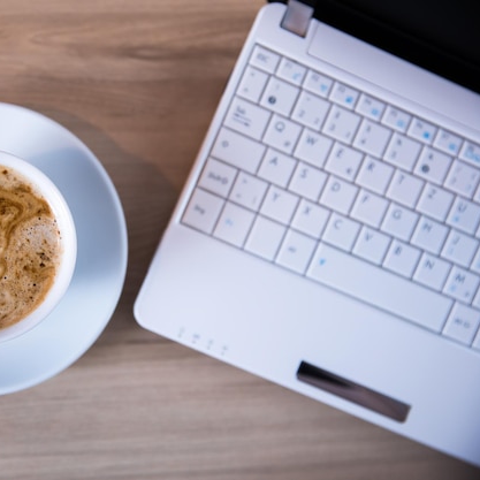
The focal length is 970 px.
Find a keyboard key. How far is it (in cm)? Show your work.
Position in the image: (379, 287)
Edges: (313, 259), (447, 315)
Size in the image = sqrt((447 - 313)**2 + (315 - 259)**2) = 145 px
Real size ~ 6.8 cm
Distance = focal length * real size / size in the image = 970 * 6.8 / 145 = 45.5 cm
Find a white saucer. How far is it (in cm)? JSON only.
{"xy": [83, 286], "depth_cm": 45.9}
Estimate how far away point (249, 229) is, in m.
0.451
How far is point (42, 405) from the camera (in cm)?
48.6
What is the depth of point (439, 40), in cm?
43.2
